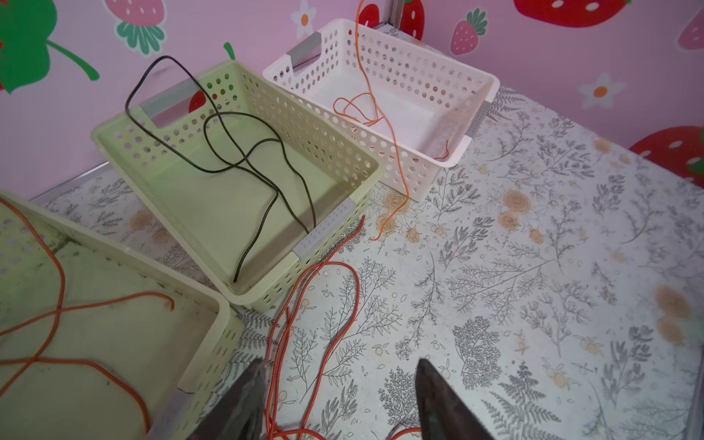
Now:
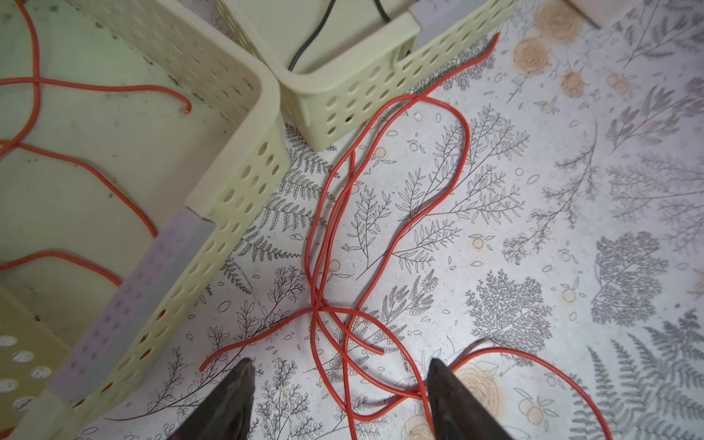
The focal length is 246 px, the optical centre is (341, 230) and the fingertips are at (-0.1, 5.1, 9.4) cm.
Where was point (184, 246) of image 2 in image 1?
[178, 414]
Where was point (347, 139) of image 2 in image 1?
[282, 298]
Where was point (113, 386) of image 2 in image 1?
out of view
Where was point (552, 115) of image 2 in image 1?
[405, 255]
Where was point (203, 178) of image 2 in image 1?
[189, 367]
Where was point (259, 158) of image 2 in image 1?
[226, 339]
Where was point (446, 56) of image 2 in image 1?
[335, 237]
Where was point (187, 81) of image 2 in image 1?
[170, 285]
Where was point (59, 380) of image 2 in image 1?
out of view
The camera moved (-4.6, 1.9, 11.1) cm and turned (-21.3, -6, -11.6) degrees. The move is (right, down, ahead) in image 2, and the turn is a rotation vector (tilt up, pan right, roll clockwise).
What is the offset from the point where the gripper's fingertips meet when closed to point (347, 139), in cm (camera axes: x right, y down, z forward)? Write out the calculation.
Match in image 1: (282, 298)
Lens distortion: small, but non-square pixels can throw off triangulation
Depth by eye ≈ 19.3 cm
Right of the camera ≈ 0.4 cm
Down from the camera ≈ -6.7 cm
From the fingertips = (right, down, depth) - fingertips = (0.4, -6.7, 19.3) - (-0.1, 5.1, 9.4) = (0.5, -11.8, 9.9) cm
Would closing now pinch that exact spot? no
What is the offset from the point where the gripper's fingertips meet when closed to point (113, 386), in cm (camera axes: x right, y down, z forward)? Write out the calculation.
Match in image 1: out of view, so can't triangulate
Depth by eye ≈ 13.7 cm
Right of the camera ≈ -12.7 cm
Down from the camera ≈ 8.1 cm
From the fingertips = (right, down, depth) - fingertips = (-12.7, 8.1, 13.7) - (-0.1, 5.1, 9.4) = (-12.6, 3.0, 4.3) cm
Would closing now pinch that exact spot? no
